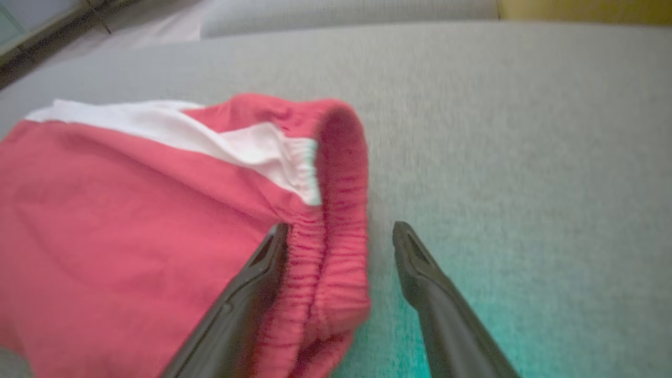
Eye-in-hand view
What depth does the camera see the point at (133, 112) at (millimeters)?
167mm.
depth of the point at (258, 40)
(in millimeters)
243mm.
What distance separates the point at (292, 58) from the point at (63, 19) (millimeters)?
2772mm.
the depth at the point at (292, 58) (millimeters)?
207mm.
